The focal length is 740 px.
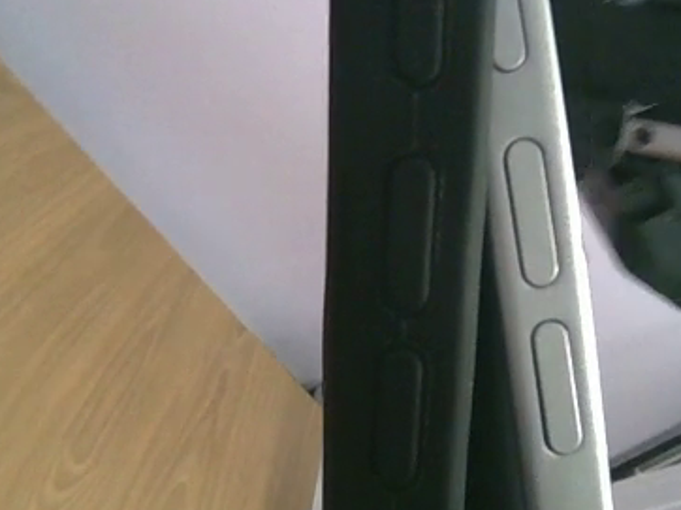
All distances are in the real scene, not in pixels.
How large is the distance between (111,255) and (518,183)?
55.7 cm

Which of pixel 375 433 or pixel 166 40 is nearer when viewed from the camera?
pixel 375 433

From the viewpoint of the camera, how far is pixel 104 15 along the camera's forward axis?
65.3 cm

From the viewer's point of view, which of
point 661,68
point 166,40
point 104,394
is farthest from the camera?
point 166,40

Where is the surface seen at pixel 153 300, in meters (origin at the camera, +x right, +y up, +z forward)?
(-0.149, -0.037, 0.598)

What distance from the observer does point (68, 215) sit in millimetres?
571

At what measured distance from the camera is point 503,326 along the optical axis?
2.52 inches

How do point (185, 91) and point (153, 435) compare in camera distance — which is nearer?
point (153, 435)

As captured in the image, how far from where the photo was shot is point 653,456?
0.795 m

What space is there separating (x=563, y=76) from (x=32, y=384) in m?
0.363

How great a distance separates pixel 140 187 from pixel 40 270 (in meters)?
0.223

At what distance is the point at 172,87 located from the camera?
26.60 inches

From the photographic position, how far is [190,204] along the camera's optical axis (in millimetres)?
722

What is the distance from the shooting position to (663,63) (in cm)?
20.9

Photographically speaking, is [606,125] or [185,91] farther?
[185,91]

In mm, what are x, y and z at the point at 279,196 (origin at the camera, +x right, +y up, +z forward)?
(-57, 55, 713)

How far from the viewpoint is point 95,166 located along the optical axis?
0.639 meters

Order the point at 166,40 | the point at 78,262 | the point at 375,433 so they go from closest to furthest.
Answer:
1. the point at 375,433
2. the point at 78,262
3. the point at 166,40

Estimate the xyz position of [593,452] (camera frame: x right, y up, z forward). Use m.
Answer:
(0.023, -0.018, 0.064)

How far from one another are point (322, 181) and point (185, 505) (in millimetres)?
330

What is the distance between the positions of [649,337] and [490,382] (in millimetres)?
753

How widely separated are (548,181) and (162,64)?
0.648 metres

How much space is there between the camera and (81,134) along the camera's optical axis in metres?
0.698
